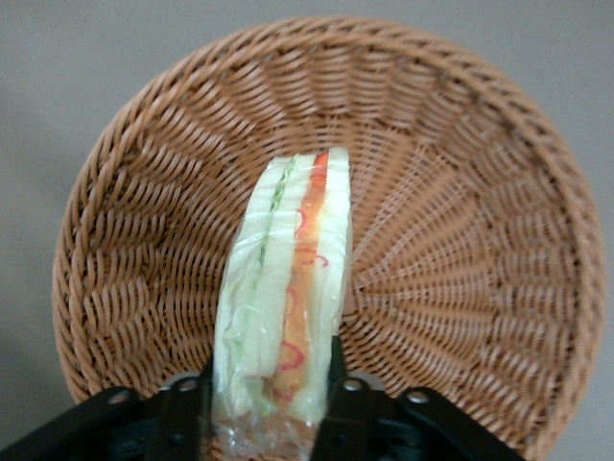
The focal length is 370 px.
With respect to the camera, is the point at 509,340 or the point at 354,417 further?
the point at 509,340

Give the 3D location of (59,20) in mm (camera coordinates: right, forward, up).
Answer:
(-155, 230, 133)

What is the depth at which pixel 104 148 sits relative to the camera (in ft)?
0.606

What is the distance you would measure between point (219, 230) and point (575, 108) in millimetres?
244

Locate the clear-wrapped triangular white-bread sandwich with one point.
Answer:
(285, 299)

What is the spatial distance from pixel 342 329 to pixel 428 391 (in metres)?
0.129

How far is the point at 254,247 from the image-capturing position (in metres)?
0.161

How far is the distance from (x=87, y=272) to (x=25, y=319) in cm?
9.5

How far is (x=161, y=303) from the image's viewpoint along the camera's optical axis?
0.235m

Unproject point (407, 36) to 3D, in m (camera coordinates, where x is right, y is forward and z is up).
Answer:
(0.048, 0.183, 0.098)

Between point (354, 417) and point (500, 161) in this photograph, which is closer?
point (354, 417)

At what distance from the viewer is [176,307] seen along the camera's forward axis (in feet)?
0.771

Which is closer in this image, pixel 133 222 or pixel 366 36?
pixel 366 36

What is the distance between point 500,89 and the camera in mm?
187

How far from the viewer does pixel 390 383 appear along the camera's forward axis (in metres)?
0.242

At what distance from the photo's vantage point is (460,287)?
23.6cm

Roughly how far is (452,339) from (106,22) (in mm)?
296

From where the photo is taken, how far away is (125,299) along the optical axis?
8.58 inches
